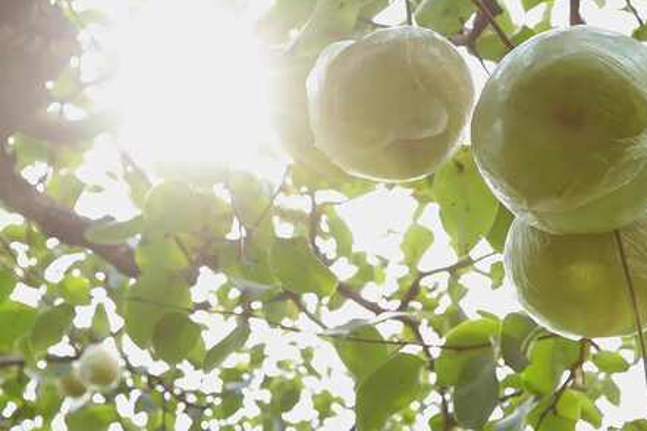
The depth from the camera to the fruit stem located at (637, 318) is 51 centimeters.
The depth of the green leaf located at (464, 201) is 61 centimeters.
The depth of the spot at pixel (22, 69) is 87 centimeters.
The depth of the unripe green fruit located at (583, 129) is 46 centimeters.
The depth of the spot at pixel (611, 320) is 53 centimeters.
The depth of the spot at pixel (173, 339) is 74 centimeters.
